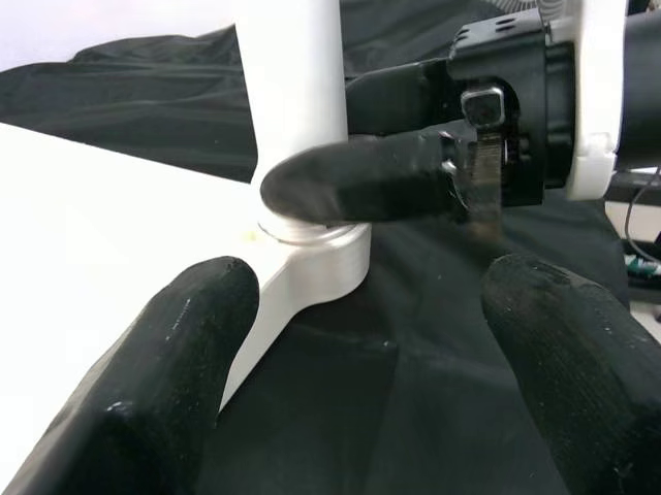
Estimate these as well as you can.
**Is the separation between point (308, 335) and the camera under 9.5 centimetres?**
No

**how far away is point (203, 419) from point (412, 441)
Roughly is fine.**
I get 11 centimetres.

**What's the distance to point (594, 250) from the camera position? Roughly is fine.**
Maybe 24 centimetres.

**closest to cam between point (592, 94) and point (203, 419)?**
Point (203, 419), by the look of it.

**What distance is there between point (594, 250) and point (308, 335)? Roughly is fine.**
They're about 17 centimetres apart.

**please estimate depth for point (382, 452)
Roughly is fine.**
I'd say 16 centimetres.

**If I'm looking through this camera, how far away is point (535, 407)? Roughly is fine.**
It's roughly 8 centimetres from the lens.

